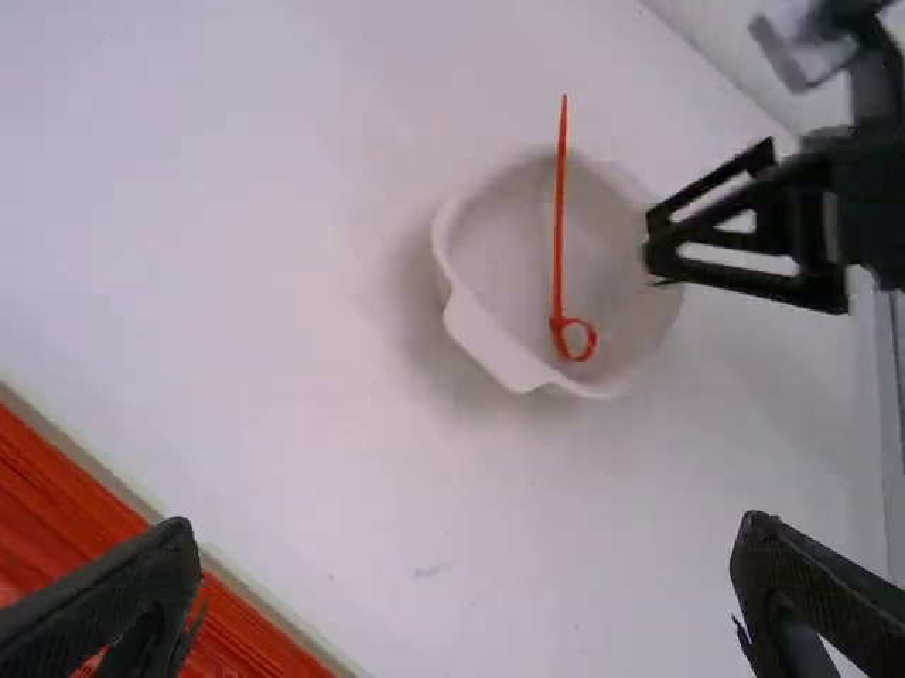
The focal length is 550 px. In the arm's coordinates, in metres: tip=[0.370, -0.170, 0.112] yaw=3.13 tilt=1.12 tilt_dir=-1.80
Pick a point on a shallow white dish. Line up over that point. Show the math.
Shallow white dish: at (491, 239)
Where the gripper would land: (312, 645)
Offset right in the image ~ 0.081 m
Offset up in the image ~ 0.241 m
Image right, in the arm's axes = (cos(yaw), sin(yaw)) = (cos(3.13), sin(3.13)) = (-1.000, 0.012)
Image up, in the arm's axes = (-sin(yaw), cos(yaw)) = (-0.012, -1.000)
Move = offset right * image right + offset up * image up = 0.081 * (-1.000, 0.012) + 0.241 * (-0.012, -1.000) = (-0.084, -0.240) m
Goal = tip + move = (0.370, -0.170) + (-0.084, -0.240) = (0.286, -0.410) m
Length of the move = sqrt((-0.084)**2 + (-0.240)**2) = 0.254 m
Lined up before the move (within 0.02 m)? 0.254 >= 0.02, so no
